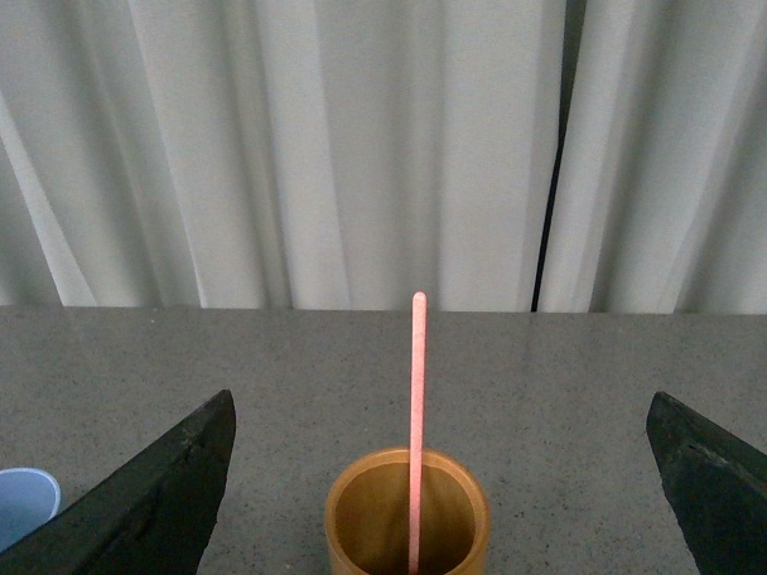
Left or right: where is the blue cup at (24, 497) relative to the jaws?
left
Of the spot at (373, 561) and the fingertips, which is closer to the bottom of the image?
the spot at (373, 561)
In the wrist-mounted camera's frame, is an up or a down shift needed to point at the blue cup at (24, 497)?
down
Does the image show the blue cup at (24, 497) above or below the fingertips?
below
